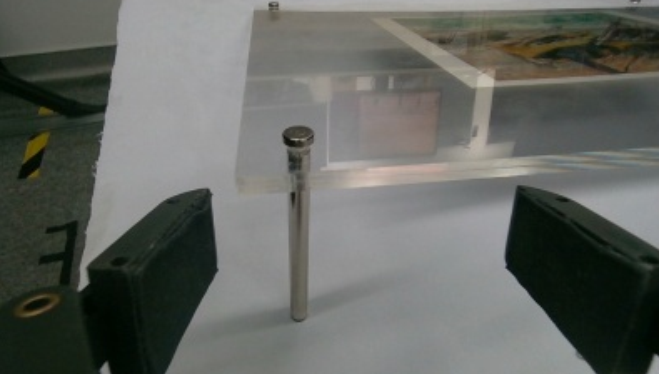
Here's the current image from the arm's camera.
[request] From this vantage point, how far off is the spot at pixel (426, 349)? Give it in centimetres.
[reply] 12.4 cm.
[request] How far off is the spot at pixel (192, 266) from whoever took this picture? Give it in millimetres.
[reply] 84 mm.
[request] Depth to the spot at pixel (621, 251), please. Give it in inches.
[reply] 2.5 in.
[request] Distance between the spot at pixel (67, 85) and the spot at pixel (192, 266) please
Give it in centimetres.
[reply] 144.8 cm.
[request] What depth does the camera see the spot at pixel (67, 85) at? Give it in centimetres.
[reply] 119.8 cm.
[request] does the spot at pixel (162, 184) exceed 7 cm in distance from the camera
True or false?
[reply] True.
